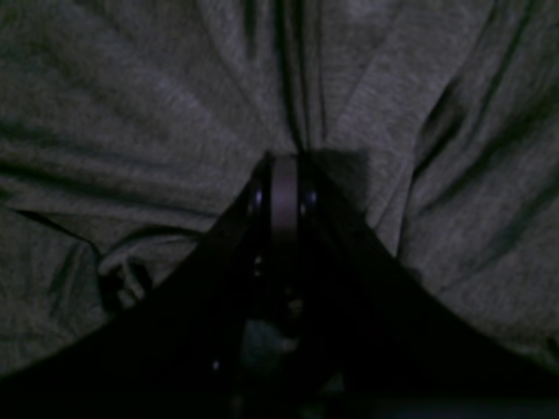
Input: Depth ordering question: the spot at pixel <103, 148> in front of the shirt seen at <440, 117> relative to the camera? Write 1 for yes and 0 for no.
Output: 0
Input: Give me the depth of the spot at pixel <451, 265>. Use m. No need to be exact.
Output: 0.11 m
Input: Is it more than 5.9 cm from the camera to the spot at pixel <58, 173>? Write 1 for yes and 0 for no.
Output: 1
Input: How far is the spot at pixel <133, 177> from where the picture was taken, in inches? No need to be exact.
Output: 5 in
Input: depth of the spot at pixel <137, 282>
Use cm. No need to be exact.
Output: 14 cm
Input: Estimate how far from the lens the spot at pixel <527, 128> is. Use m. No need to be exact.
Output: 0.10 m
